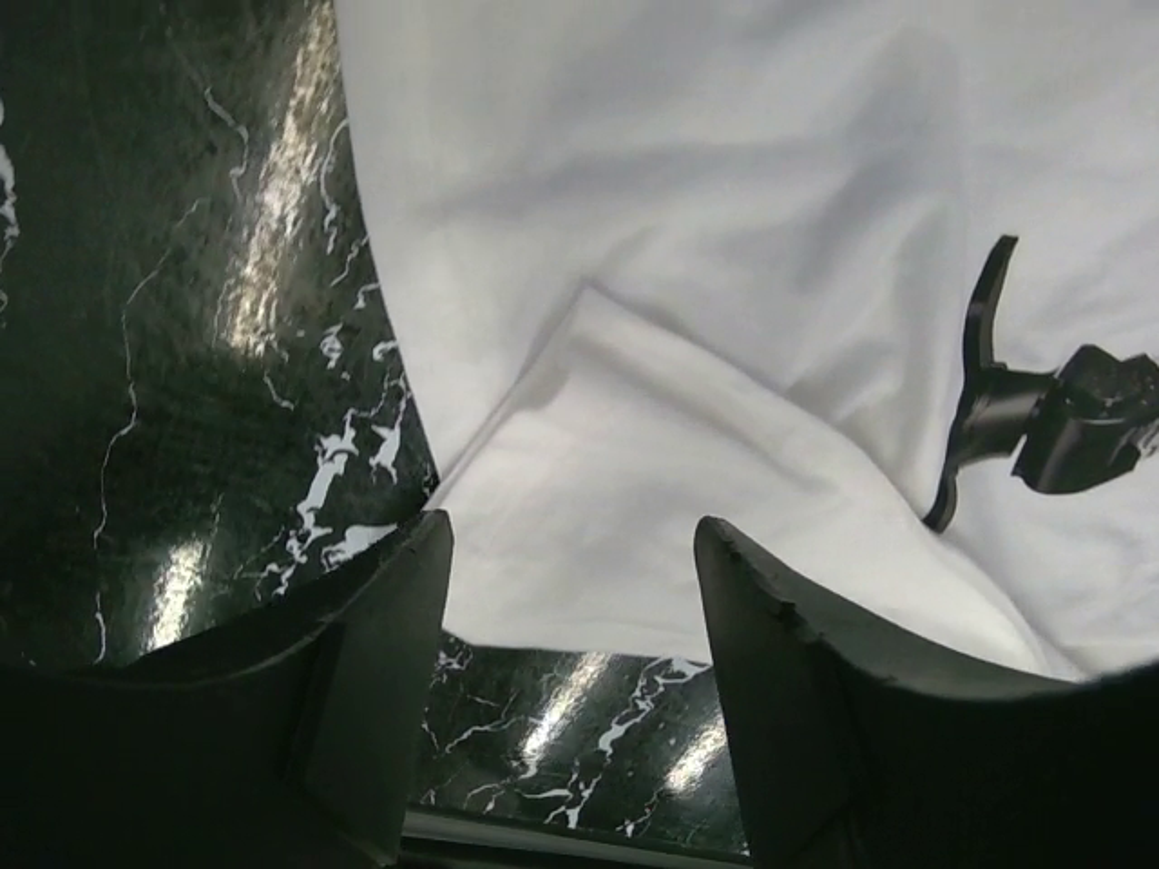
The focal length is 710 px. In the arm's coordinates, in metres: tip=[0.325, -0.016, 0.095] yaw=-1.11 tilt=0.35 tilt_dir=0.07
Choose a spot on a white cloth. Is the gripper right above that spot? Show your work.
White cloth: at (634, 455)
Where the gripper would land: (541, 371)
Offset right in the picture ~ 0.031 m
Offset up in the picture ~ -0.033 m
Picture right, in the arm's axes = (cos(yaw), sin(yaw)) = (cos(-1.11), sin(-1.11)) = (0.445, -0.896)
Picture up, in the arm's axes = (-sin(yaw), cos(yaw)) = (0.896, 0.445)
Move = offset right * picture right + offset up * picture up = 0.031 * (0.445, -0.896) + (-0.033) * (0.896, 0.445) = (-0.016, -0.042) m
Target = tip + move = (0.325, -0.016) + (-0.016, -0.042) = (0.309, -0.058) m
Distance to move = sqrt((-0.016)**2 + (-0.042)**2) = 0.045 m
Lined up (within 0.02 m)? 0.045 >= 0.02, so no
